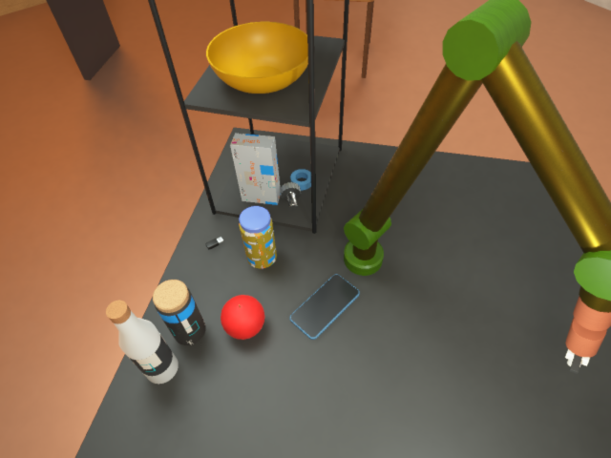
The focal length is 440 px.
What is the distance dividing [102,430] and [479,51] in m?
0.804

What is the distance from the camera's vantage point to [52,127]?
232.6 centimetres

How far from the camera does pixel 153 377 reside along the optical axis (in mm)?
768

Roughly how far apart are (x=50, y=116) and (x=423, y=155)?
2.412m

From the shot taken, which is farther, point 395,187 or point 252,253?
point 252,253

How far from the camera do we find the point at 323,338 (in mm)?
841

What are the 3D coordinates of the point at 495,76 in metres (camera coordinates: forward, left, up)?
(0.462, -0.200, 0.161)

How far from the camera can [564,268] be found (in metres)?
0.923

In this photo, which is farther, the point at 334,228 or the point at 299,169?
the point at 299,169

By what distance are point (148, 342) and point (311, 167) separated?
420 mm

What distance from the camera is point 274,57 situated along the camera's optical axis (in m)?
0.866

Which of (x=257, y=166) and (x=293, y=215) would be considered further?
(x=293, y=215)

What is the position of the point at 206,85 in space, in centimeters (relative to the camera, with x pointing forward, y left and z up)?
(83.3, 18.9, 27.4)

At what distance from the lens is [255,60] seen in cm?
86.7

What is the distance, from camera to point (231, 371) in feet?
2.643

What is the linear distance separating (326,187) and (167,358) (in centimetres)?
53.6

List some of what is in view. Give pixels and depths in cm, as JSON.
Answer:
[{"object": "bottle", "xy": [142, 343], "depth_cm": 68.3}, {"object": "jar", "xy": [179, 312], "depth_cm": 73.9}]

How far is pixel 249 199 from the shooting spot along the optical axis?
104.1 centimetres
